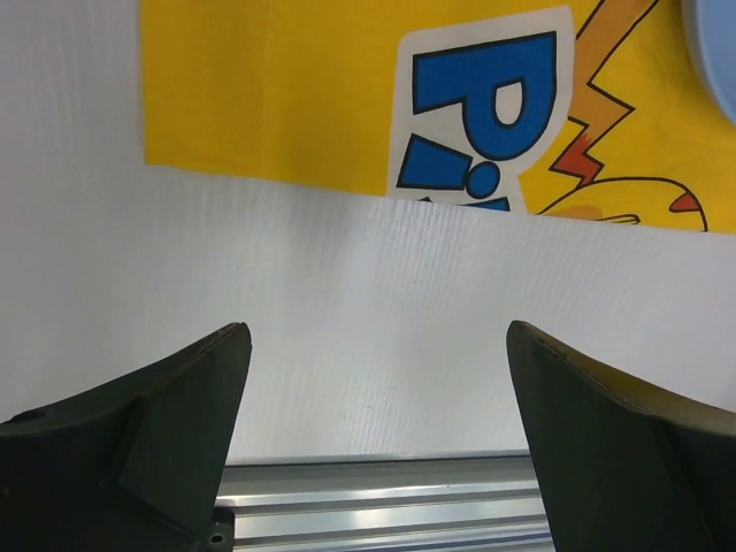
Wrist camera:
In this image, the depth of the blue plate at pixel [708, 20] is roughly 18.9 cm.
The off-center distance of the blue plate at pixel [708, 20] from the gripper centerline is 14.0 cm right.
